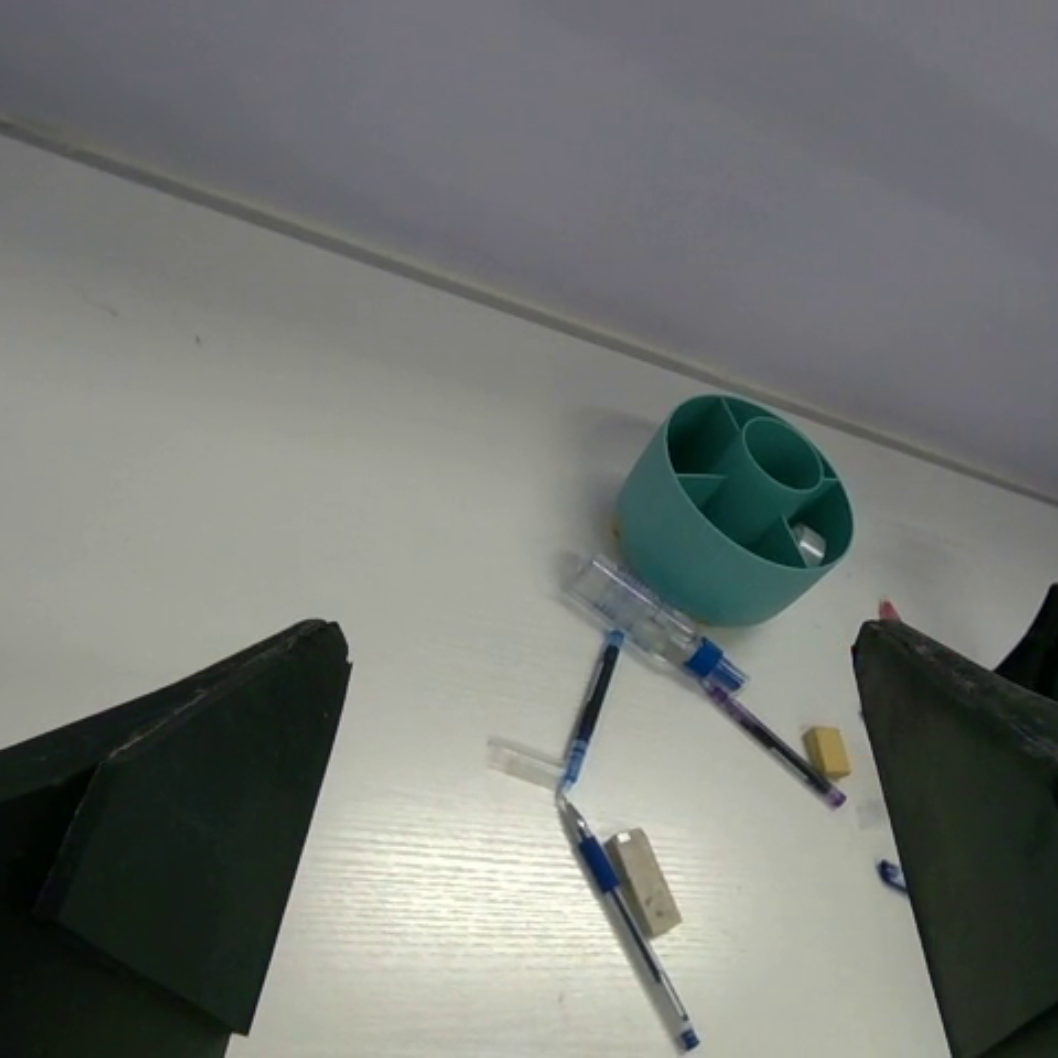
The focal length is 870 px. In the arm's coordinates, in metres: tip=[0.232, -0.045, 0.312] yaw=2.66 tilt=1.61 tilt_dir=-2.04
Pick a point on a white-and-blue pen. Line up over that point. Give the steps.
White-and-blue pen: at (589, 847)
Going straight down, the gripper lands at: (297, 1017)
Gap right in the picture ~ 0.128 m
Gap up in the picture ~ 0.093 m
Picture right, in the arm's axes = (cos(yaw), sin(yaw)) = (cos(2.66), sin(2.66)) = (-0.886, 0.463)
Picture up, in the arm's axes = (-sin(yaw), cos(yaw)) = (-0.463, -0.886)
Move = gap right * picture right + gap up * picture up = 0.128 * (-0.886, 0.463) + 0.093 * (-0.463, -0.886) = (-0.156, -0.023) m
New position = tip + move = (0.232, -0.045) + (-0.156, -0.023) = (0.076, -0.068) m
Length of the move = sqrt((-0.156)**2 + (-0.023)**2) = 0.158 m
Lined up already (within 0.02 m)? 0.158 >= 0.02, so no
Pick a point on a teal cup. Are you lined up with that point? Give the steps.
Teal cup: at (721, 497)
Going straight down, the gripper lands at: (297, 1017)
Gap right in the picture ~ 0.180 m
Gap up in the picture ~ 0.304 m
Picture right, in the arm's axes = (cos(yaw), sin(yaw)) = (cos(2.66), sin(2.66)) = (-0.886, 0.463)
Picture up, in the arm's axes = (-sin(yaw), cos(yaw)) = (-0.463, -0.886)
Move = gap right * picture right + gap up * picture up = 0.180 * (-0.886, 0.463) + 0.304 * (-0.463, -0.886) = (-0.300, -0.186) m
New position = tip + move = (0.232, -0.045) + (-0.300, -0.186) = (-0.068, -0.231) m
Length of the move = sqrt((-0.300)**2 + (-0.186)**2) = 0.353 m
Lined up (within 0.02 m)? 0.353 >= 0.02, so no
